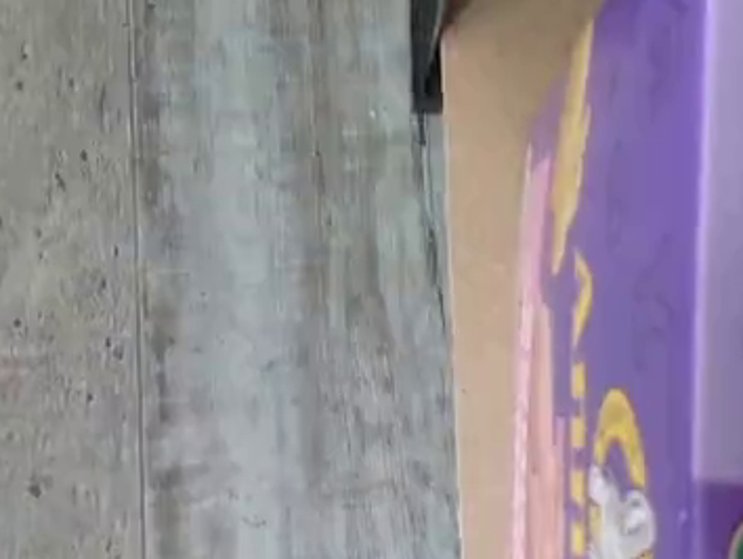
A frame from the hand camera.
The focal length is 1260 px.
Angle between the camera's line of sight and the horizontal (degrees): 87
